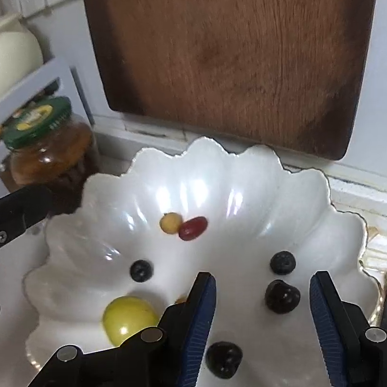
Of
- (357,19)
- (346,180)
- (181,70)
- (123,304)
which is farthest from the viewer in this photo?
(346,180)

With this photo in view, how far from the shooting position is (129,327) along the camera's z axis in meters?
0.201

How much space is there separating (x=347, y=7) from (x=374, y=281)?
182 millimetres

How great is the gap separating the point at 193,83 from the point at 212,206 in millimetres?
127

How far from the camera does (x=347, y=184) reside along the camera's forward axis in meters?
0.263

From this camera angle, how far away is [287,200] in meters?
0.268

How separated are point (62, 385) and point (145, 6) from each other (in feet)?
0.852

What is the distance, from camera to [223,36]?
0.199 metres

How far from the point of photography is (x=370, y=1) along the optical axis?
0.403ft

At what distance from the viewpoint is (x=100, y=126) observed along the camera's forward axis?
42.6cm

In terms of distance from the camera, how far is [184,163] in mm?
309

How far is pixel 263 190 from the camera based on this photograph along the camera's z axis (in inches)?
11.20

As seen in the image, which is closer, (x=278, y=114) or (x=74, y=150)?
(x=278, y=114)

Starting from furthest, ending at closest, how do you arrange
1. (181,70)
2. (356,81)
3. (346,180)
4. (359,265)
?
(346,180) > (181,70) > (359,265) > (356,81)

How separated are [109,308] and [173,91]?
7.72 inches

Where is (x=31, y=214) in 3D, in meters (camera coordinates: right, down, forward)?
(-0.080, 0.009, 0.127)

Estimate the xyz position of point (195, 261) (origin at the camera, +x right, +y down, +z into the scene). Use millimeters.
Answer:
(0, 65, 283)

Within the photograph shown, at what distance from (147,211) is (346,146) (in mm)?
207

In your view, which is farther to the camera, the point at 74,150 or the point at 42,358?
the point at 74,150

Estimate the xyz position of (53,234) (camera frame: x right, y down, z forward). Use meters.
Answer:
(-0.138, 0.038, 0.261)

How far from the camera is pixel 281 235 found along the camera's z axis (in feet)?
0.885

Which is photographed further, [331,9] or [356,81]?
[356,81]

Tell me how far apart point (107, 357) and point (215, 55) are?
0.700ft
